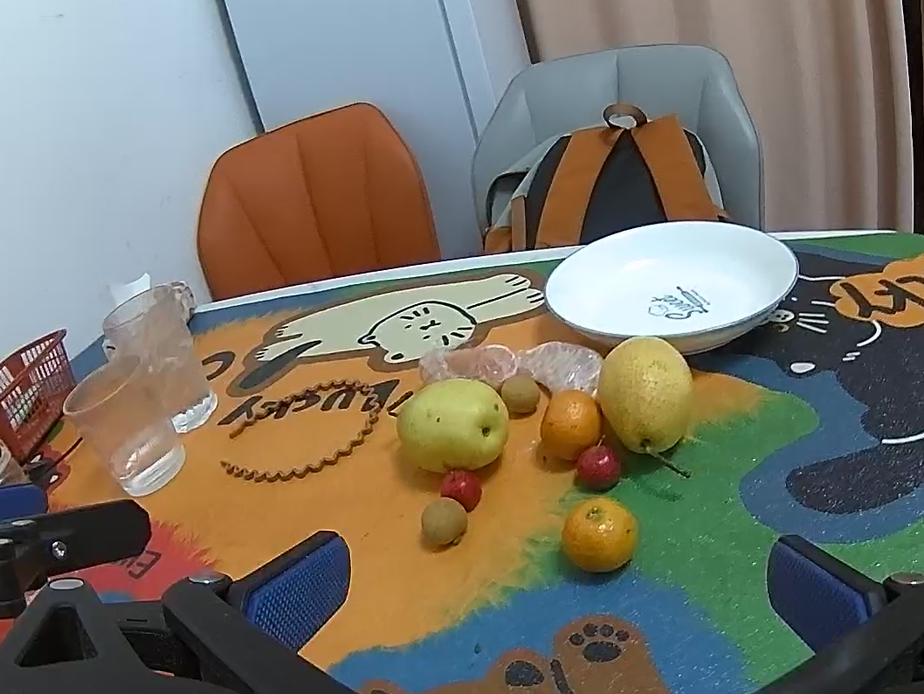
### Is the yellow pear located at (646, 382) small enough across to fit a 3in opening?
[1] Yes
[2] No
[1]

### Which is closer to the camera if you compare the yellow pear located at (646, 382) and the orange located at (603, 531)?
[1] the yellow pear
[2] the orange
[2]

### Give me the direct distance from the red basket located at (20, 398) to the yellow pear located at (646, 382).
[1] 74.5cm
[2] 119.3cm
[1]

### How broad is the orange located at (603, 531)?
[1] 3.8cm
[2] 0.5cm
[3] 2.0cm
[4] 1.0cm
[1]

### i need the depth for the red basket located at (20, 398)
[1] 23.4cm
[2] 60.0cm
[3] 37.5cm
[2]

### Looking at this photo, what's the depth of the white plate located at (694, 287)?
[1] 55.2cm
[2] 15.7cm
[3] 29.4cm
[1]

